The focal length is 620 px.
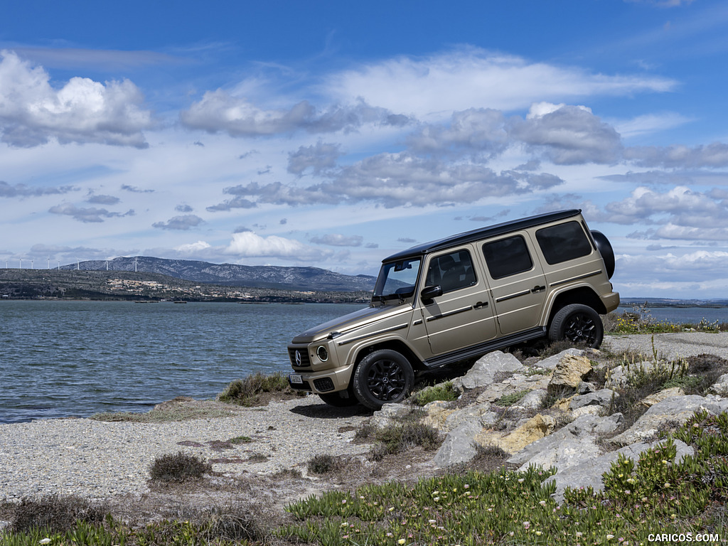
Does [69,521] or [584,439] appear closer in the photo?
[69,521]

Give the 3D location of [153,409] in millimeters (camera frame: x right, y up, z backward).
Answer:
(-4473, -2904, -13172)

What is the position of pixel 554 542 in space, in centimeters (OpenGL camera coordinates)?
(122, -173, -398)

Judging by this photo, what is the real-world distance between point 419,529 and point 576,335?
792 centimetres

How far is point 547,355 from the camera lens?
1110 cm

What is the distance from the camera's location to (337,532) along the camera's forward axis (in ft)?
14.8

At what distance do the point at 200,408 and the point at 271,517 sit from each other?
822cm

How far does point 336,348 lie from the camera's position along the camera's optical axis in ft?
33.4

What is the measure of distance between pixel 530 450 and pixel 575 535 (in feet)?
9.49

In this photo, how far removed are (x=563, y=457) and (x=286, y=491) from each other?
9.28ft

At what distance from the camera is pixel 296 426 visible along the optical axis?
10.6 meters

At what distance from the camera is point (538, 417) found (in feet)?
25.3

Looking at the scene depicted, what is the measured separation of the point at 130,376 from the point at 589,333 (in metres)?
17.0

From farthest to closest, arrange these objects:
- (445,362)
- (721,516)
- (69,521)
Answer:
1. (445,362)
2. (69,521)
3. (721,516)

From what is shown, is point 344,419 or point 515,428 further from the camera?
point 344,419

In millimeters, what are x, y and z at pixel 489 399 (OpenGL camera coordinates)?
(1876, -1887, -9281)

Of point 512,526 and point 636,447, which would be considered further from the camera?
point 636,447

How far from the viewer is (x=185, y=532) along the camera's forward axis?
446 cm

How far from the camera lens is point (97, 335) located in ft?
153

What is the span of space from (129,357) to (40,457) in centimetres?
2308

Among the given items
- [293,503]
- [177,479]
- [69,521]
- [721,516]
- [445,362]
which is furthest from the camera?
[445,362]

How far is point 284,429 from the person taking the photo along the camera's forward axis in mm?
10344

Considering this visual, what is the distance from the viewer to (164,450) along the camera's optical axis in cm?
860
